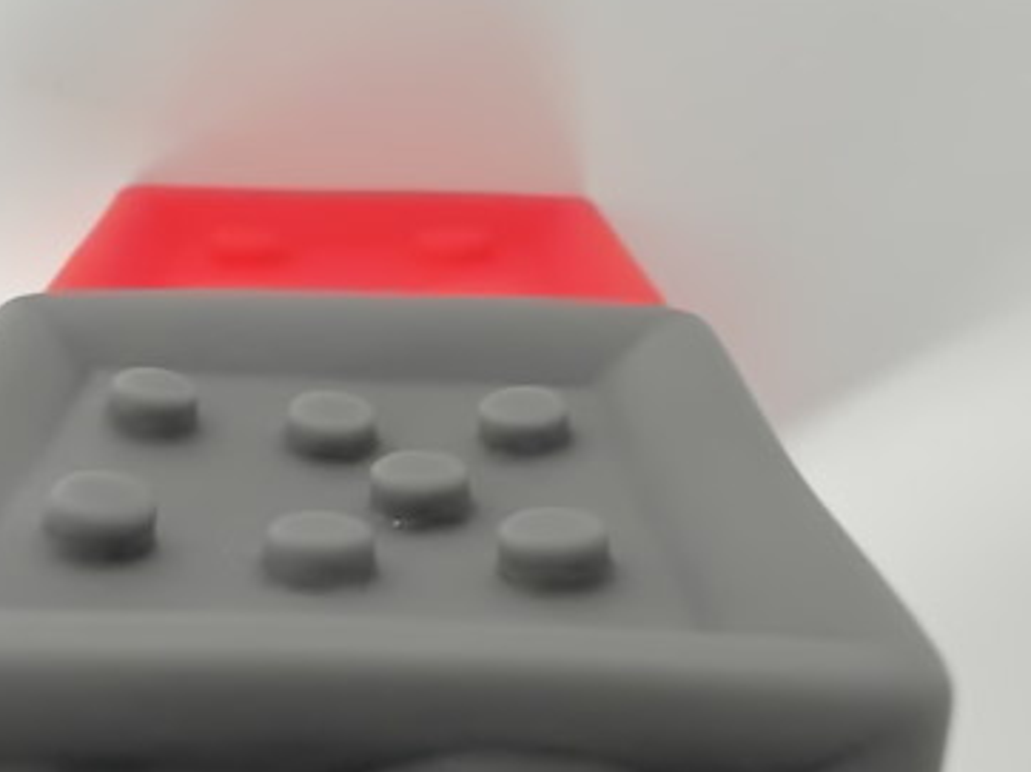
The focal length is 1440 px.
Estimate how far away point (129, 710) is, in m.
0.069
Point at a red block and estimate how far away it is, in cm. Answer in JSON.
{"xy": [160, 237], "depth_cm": 14.9}
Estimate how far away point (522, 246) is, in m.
0.151
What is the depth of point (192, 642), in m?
0.069
